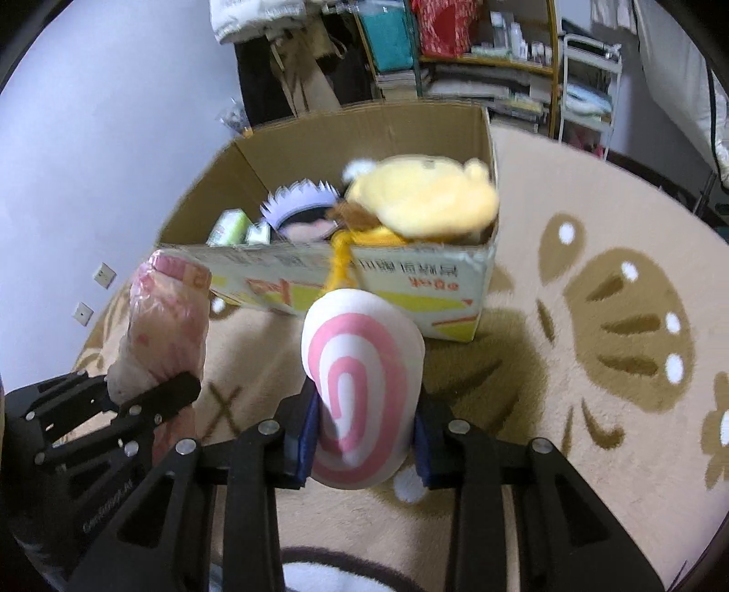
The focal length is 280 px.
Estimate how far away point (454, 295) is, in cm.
14.3
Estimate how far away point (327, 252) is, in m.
0.134
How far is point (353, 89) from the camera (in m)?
0.951
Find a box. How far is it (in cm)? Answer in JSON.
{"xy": [365, 132], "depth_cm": 21.2}
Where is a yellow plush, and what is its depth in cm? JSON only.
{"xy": [424, 205], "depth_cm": 10.4}
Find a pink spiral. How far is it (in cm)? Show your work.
Pixel: (360, 383)
Opposite edges: (316, 389), (420, 389)
Span in pixels = 420 - 316 = 104 px
Actual span ~ 3.7 cm
Distance from the camera = focal length * actual span / span in pixels = 280 * 3.7 / 104 = 10.0 cm
